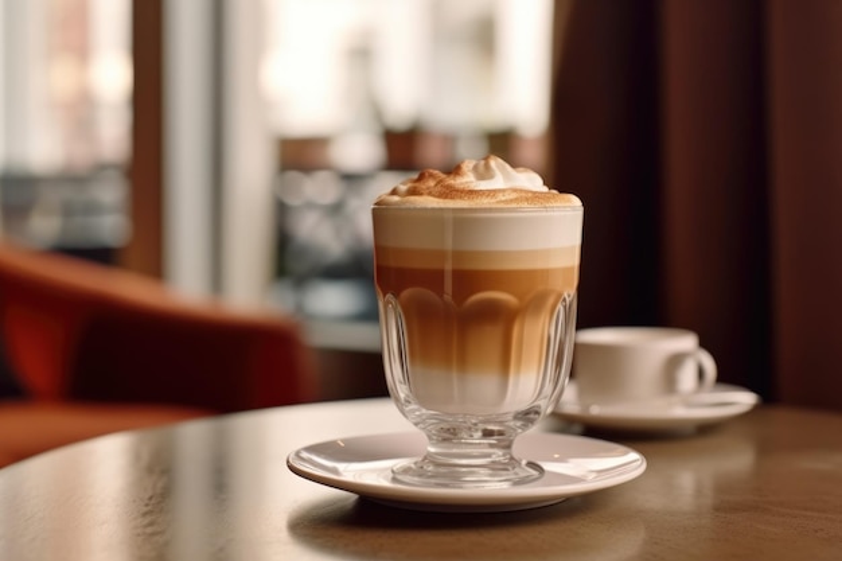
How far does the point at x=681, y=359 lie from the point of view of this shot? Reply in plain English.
The estimated depth of the point at x=681, y=359 from the camera is 109.5 cm.
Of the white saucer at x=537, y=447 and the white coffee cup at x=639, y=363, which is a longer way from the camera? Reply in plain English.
Of the white saucer at x=537, y=447 and the white coffee cup at x=639, y=363, the one sitting further away is the white coffee cup.
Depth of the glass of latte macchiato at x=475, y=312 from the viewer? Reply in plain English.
The distance between the camera and the glass of latte macchiato at x=475, y=312 comes out to 85.7 cm.
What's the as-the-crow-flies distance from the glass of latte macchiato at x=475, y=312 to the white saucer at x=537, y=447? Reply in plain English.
distance from the glass of latte macchiato at x=475, y=312 to the white saucer at x=537, y=447 is roughly 10.6 cm
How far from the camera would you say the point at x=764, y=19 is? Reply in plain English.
From the viewpoint of this photo, the point at x=764, y=19 is 140.6 cm away.
